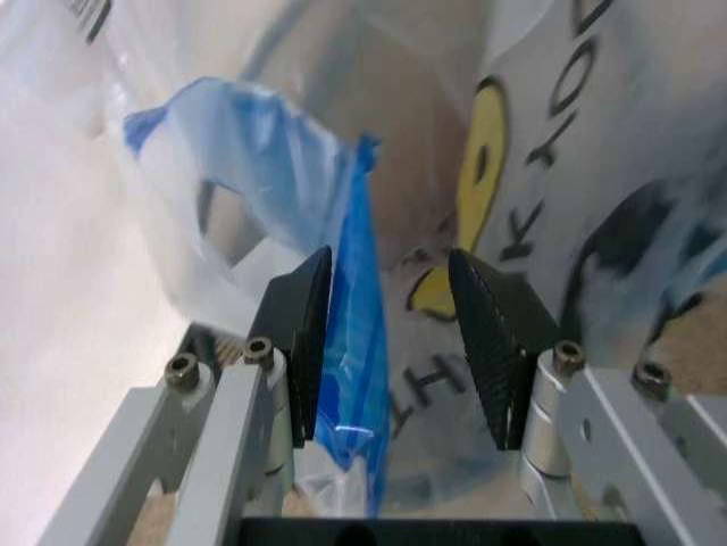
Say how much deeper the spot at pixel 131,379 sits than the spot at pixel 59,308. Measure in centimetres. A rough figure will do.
About 9 cm.
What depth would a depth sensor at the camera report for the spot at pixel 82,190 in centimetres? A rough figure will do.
About 36 cm.
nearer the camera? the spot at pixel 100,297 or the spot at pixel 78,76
The spot at pixel 78,76.
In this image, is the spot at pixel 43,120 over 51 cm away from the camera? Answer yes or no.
No.
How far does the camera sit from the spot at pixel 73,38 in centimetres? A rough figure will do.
About 28 cm.
